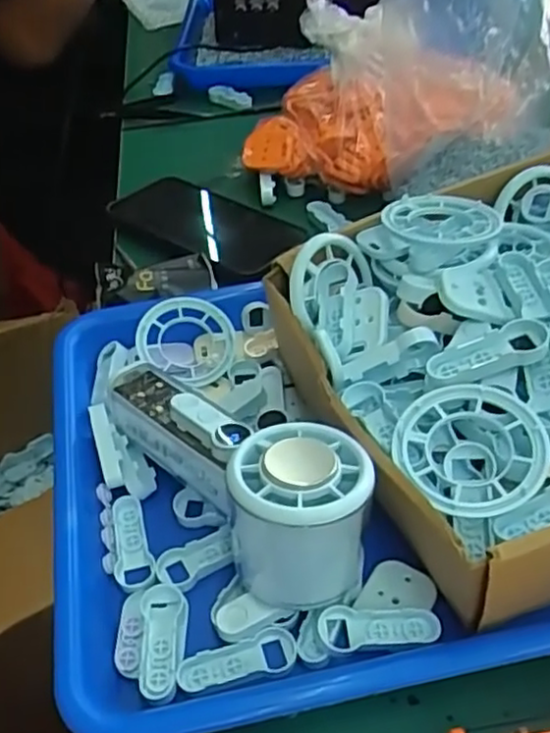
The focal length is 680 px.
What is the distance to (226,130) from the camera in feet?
2.10

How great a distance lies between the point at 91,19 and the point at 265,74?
26.0cm

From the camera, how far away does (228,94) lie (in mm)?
636

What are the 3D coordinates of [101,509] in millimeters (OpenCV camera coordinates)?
(-87, 72, 330)

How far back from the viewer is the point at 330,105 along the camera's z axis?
51.5 cm

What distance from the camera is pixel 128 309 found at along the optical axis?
1.338 ft

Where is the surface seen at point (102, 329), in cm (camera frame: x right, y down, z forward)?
(-10.3, -2.2, 40.1)

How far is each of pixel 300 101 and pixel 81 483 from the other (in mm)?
348

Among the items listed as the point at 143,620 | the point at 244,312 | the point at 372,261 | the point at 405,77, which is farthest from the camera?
the point at 405,77

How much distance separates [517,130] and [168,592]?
394 mm

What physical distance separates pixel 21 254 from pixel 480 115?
3.110 ft

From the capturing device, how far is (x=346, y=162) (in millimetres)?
489

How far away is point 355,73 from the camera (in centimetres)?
50.1

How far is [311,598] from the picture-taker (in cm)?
27.4

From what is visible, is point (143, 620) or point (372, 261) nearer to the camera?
point (143, 620)

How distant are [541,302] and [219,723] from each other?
0.22 meters

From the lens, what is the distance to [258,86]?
25.08 inches

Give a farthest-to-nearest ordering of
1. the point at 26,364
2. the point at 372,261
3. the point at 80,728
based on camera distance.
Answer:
the point at 26,364 > the point at 372,261 > the point at 80,728

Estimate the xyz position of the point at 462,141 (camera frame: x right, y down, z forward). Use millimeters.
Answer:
(130, -156, 495)

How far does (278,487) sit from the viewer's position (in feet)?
0.83

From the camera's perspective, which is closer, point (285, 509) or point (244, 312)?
point (285, 509)

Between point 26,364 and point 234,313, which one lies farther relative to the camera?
point 26,364

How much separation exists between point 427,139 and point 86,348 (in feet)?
0.89
